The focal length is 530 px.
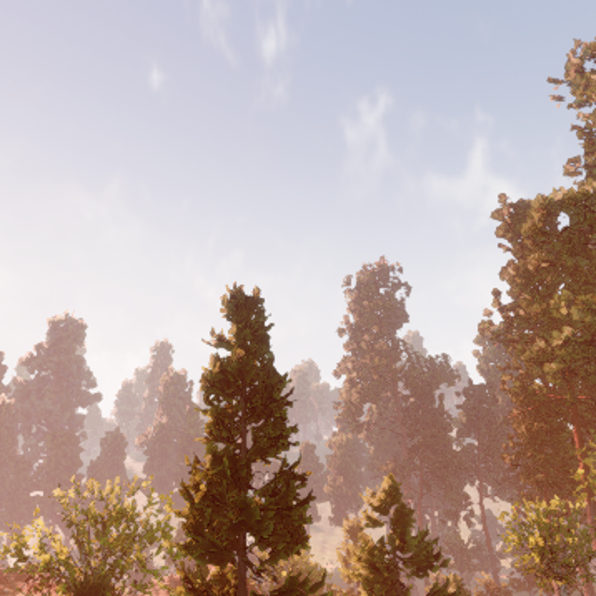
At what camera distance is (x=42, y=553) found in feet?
89.1

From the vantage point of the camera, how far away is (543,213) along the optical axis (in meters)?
48.7

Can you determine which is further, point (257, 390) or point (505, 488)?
point (505, 488)

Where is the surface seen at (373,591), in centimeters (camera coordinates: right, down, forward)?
(500, 1991, 3477)

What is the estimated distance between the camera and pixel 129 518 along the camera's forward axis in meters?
31.0

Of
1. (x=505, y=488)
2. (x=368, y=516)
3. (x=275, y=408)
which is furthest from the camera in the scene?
(x=505, y=488)

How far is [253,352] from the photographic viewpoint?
27.4 m

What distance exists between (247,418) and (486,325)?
120ft

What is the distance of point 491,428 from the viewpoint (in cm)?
7410

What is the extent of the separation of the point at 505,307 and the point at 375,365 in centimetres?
2432

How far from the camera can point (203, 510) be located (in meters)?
25.5

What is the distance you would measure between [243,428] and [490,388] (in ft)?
192

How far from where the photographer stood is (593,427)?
56584 millimetres

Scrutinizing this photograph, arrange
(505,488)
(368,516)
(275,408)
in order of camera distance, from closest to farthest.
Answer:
(275,408)
(368,516)
(505,488)

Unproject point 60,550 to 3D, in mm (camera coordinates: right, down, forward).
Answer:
(-13183, 14112, 28012)

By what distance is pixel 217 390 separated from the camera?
27841 millimetres

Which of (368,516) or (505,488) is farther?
(505,488)

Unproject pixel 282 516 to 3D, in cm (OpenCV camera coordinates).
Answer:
(-82, 1076, 2515)

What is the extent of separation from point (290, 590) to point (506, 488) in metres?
57.4

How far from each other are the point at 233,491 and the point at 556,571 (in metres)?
25.2

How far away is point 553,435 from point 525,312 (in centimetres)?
1538

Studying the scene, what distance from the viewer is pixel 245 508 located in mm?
23174
